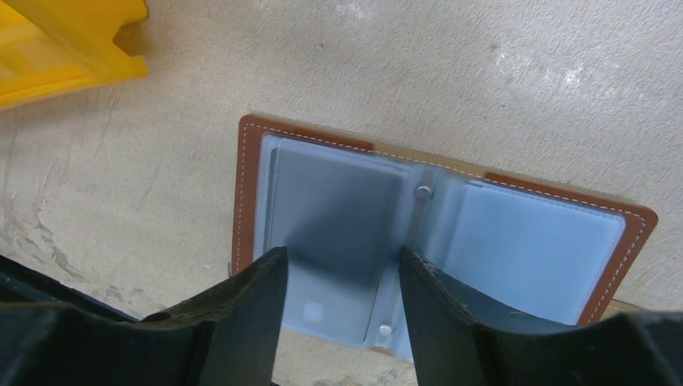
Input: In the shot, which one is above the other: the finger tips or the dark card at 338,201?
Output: The dark card at 338,201
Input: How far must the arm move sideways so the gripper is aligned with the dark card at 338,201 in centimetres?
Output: Left: 0.2 centimeters
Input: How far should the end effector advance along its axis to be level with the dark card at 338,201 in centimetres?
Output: About 1.6 centimeters
